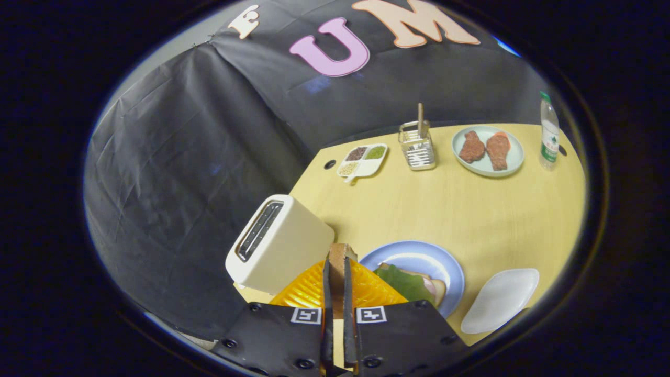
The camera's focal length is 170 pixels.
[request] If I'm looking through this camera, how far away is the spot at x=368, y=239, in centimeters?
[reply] 35.4 cm from the camera.
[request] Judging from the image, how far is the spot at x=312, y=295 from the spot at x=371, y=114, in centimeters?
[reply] It's about 73.1 cm.
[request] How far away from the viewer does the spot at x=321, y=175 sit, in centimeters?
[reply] Somewhere near 65.1 cm.
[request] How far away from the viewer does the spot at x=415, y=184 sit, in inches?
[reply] About 15.1 in.
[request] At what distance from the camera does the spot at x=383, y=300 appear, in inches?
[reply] 3.2 in or so.
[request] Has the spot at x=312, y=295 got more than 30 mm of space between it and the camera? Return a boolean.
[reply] true
